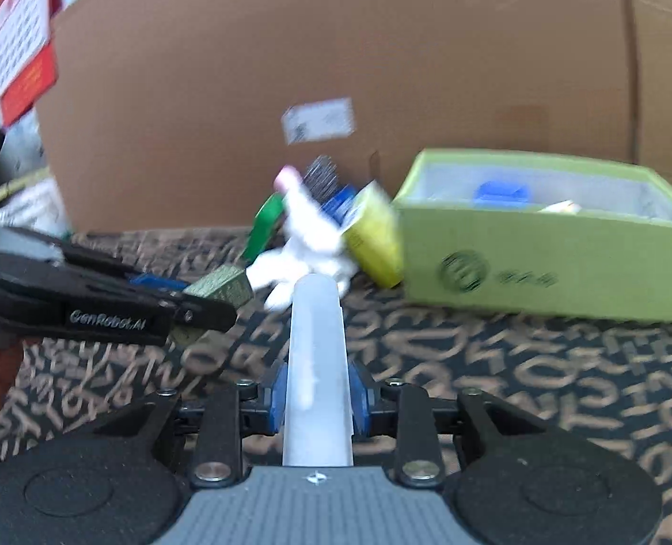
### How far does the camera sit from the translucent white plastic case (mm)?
The camera is 151 millimetres from the translucent white plastic case.

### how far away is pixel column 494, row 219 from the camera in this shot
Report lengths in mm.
Around 223 millimetres.

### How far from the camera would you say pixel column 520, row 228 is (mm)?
Pixel column 520, row 228 sits about 218 millimetres away.

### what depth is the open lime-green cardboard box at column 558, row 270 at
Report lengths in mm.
Close to 223 millimetres.

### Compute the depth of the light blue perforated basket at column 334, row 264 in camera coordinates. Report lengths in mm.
This photo doesn't show any light blue perforated basket.

